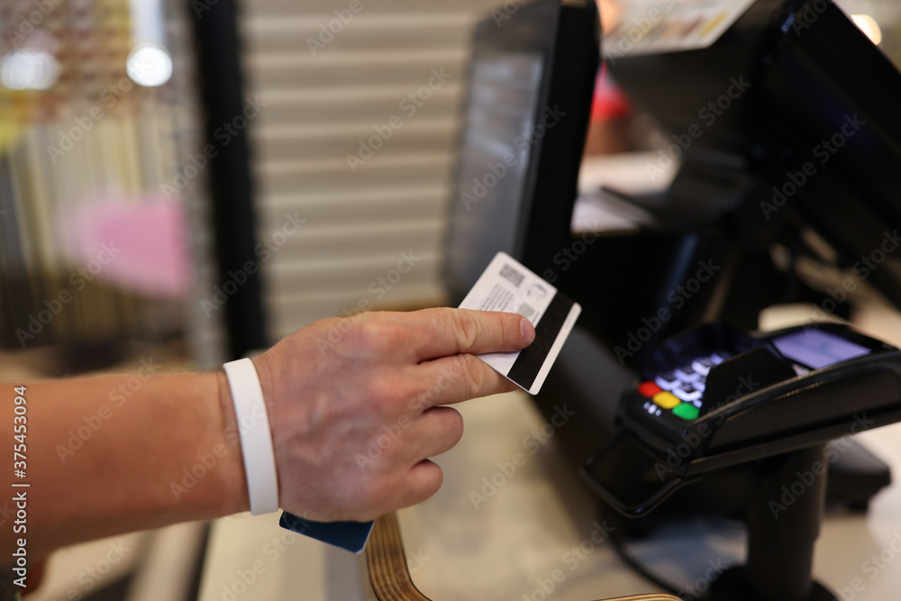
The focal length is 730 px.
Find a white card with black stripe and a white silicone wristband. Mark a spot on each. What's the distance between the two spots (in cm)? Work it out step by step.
White card with black stripe: pixel (532, 306), depth ≈ 33.1 cm
White silicone wristband: pixel (253, 436), depth ≈ 27.9 cm
Offset across the image ≈ 12.2 cm
Depth offset = 33.1 − 27.9 = 5.2 cm
Straight-line distance = √(offset across the image² + depth offset²) = √(12.2² + 5.2²) = 13.3 cm
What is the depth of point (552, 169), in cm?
36.8
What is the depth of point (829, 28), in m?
0.327
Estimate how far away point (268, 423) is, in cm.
28.1
